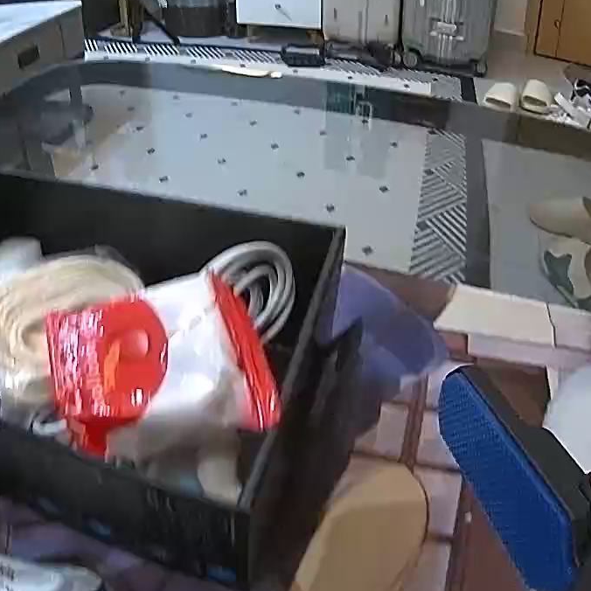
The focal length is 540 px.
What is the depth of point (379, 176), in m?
0.40
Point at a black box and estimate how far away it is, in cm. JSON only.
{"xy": [60, 210], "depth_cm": 24.5}
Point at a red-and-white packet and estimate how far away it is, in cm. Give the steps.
Pixel: (167, 367)
Opposite edges: (55, 397), (261, 343)
Apparent span = √((261 − 55)² + (397 − 343)²) = 213 px
Real span ≈ 6.0 cm
Distance = focal length × real span ÷ apparent span = 540 × 6.0 ÷ 213 = 15.2 cm
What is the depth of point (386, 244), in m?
0.34
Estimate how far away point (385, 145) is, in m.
0.44
